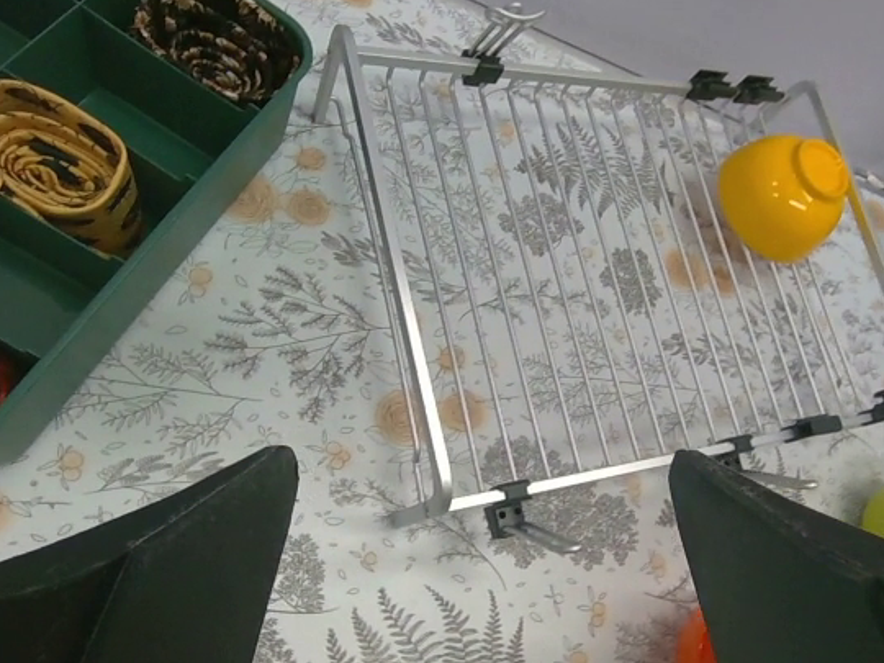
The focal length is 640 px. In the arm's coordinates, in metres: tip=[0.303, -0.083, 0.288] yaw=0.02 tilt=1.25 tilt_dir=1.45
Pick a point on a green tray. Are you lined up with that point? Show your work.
Green tray: pixel (159, 234)
Going straight down, the gripper lands at: (303, 556)
Offset right in the image ≈ -0.098 m
Offset up in the image ≈ 0.145 m
Image right, in the arm's axes = (cos(yaw), sin(yaw)) = (cos(0.02), sin(0.02)) = (1.000, 0.020)
Image up, in the arm's axes = (-sin(yaw), cos(yaw)) = (-0.020, 1.000)
Move = offset right × image right + offset up × image up = -0.098 × (1.000, 0.020) + 0.145 × (-0.020, 1.000) = (-0.101, 0.143) m
Goal = tip + move = (0.303, -0.083) + (-0.101, 0.143) = (0.202, 0.060) m
Distance to move = √((-0.101)² + 0.143²) = 0.175 m
Lined up (within 0.02 m)? 0.175 ≥ 0.02, so no
